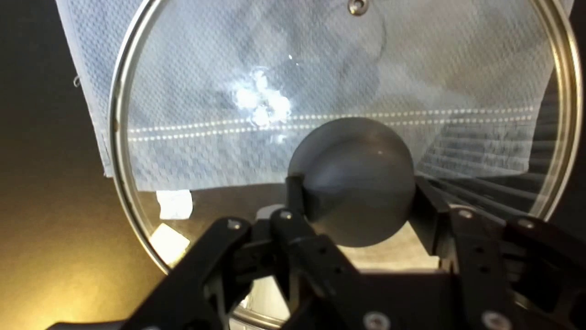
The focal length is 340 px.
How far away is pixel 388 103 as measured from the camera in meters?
0.307

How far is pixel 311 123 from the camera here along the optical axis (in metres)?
0.318

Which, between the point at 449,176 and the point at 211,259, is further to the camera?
the point at 449,176

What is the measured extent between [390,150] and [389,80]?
16.9cm

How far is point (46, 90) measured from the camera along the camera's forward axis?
32.3 cm

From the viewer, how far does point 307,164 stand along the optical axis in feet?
0.520

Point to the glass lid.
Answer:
[257,92]

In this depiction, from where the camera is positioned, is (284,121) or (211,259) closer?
(211,259)

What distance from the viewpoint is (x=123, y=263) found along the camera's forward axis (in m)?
0.391

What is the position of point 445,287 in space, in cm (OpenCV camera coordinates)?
(4.1, 3.3, 9.1)

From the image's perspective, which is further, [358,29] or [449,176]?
[449,176]

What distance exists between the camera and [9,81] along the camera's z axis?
1.062ft

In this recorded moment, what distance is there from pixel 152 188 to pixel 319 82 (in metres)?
0.202

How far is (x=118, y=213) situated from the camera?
1.203 feet

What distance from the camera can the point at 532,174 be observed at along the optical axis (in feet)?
1.066

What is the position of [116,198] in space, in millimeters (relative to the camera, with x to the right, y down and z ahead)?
(-190, 35, 360)

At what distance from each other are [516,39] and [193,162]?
309 millimetres

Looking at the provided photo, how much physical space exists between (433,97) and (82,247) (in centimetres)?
40.8
